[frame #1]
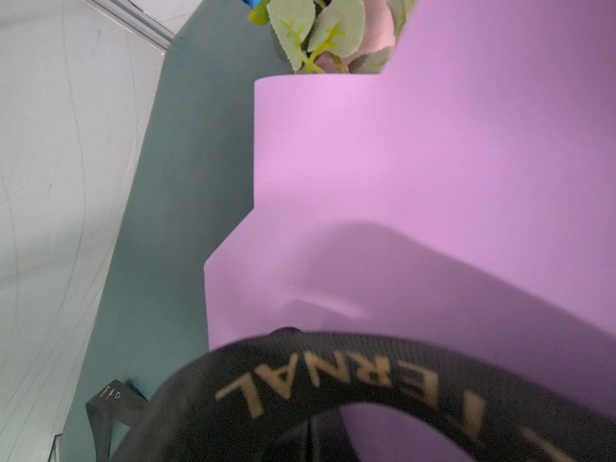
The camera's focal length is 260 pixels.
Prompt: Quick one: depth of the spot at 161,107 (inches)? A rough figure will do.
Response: 18

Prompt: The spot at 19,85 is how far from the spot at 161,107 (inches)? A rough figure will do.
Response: 8

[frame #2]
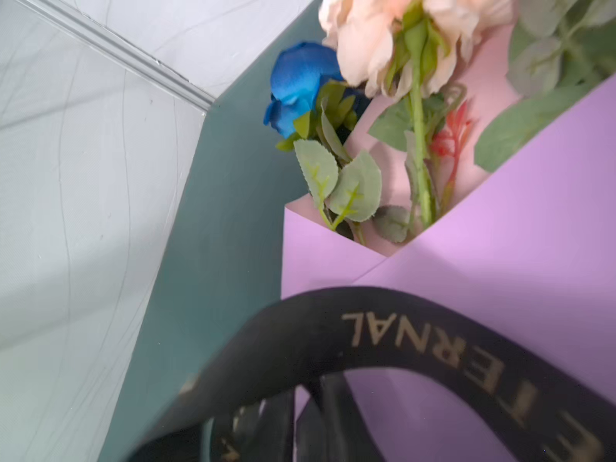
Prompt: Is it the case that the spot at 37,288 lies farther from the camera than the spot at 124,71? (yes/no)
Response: no

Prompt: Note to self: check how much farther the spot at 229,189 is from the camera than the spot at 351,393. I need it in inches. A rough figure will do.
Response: 11

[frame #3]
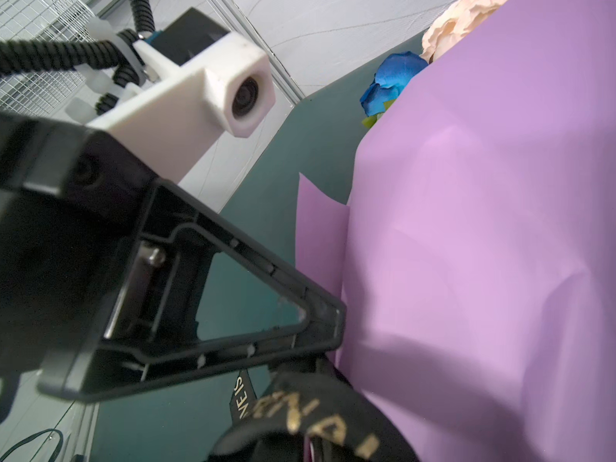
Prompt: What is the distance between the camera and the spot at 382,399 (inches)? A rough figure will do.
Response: 4

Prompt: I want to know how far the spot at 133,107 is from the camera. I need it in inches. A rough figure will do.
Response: 4

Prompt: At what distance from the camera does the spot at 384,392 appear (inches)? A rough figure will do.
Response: 4

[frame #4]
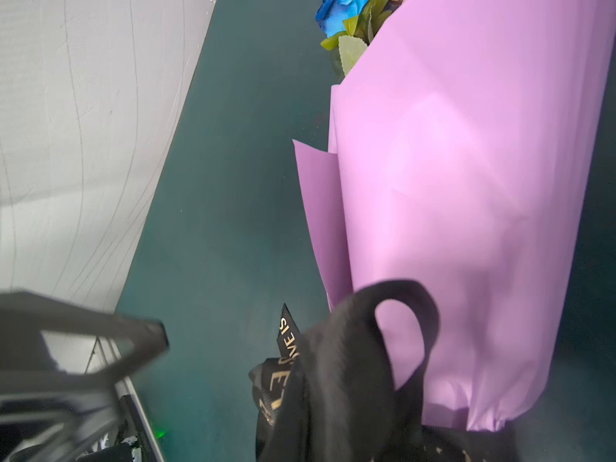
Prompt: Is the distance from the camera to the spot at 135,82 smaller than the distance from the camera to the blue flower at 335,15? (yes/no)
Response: no

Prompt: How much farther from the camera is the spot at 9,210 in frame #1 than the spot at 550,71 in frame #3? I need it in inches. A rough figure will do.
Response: 12

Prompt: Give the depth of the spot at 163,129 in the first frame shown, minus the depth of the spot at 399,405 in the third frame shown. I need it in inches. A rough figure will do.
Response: 13

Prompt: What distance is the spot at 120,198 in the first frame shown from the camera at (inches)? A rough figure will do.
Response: 20

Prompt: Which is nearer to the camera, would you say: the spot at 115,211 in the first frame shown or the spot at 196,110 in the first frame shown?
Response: spot at 196,110 in the first frame shown

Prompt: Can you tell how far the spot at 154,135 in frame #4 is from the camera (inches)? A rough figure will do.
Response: 22

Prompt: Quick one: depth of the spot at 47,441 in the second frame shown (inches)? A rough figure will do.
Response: 18

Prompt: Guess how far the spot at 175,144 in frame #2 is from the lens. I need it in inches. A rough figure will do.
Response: 22

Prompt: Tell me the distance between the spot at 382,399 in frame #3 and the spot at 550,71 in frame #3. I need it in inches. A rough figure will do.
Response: 5

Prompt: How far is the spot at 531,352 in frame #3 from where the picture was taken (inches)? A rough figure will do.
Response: 3

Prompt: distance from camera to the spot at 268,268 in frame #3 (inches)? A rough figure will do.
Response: 4

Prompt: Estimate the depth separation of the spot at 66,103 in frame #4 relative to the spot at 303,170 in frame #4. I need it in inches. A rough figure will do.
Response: 11

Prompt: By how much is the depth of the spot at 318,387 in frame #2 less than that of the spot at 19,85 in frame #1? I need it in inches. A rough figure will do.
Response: 13

